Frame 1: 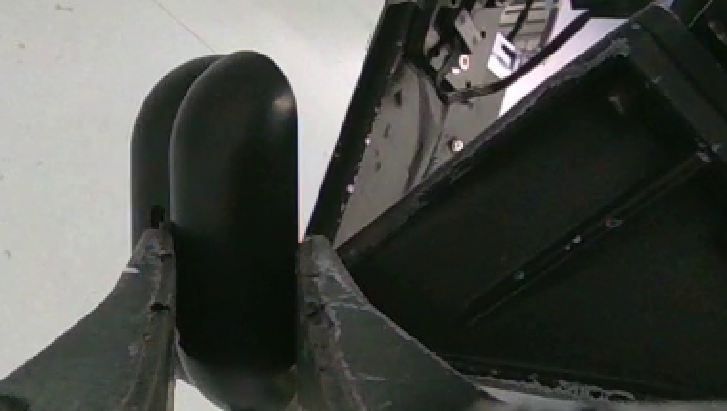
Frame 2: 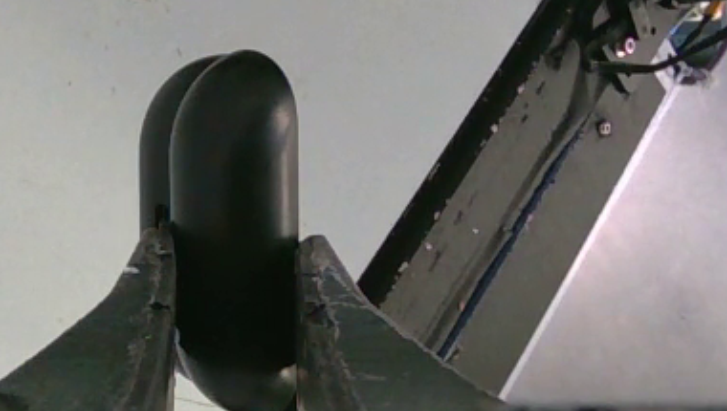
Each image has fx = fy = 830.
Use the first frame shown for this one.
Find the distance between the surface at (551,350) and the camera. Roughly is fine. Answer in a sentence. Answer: The z-distance from the camera to the surface at (551,350) is 0.14 m.
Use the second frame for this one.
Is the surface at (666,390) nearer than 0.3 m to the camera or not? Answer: nope
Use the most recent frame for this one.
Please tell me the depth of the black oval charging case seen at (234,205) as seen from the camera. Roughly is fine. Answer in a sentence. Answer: Judging by eye, the black oval charging case seen at (234,205) is 0.14 m from the camera.
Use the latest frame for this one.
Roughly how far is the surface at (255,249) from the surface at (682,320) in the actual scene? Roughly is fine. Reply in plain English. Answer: Straight-line distance, the surface at (255,249) to the surface at (682,320): 0.59 m.
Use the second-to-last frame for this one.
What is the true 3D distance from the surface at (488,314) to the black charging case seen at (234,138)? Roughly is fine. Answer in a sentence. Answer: The vector from the surface at (488,314) to the black charging case seen at (234,138) has a length of 0.05 m.
